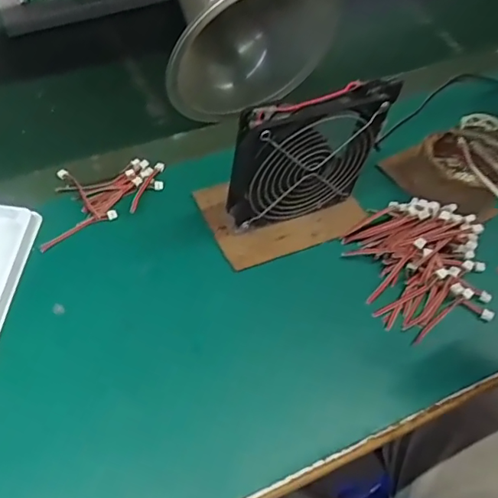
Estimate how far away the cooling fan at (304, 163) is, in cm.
44.3
